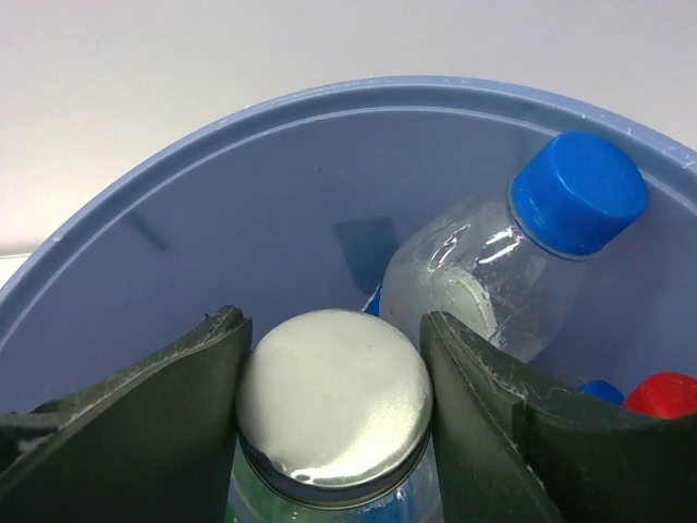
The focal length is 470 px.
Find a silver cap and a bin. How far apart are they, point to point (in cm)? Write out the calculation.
Silver cap: at (333, 394), depth ≈ 10.7 cm
Bin: at (260, 220), depth ≈ 20.9 cm
Gap across the image ≈ 5.9 cm
Depth gap = 20.9 - 10.7 = 10.2 cm
Total distance = √(gap across the image² + depth gap²) = √(5.9² + 10.2²) = 11.8 cm
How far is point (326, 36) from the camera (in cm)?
32.5
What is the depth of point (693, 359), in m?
0.13
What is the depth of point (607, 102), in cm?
34.6
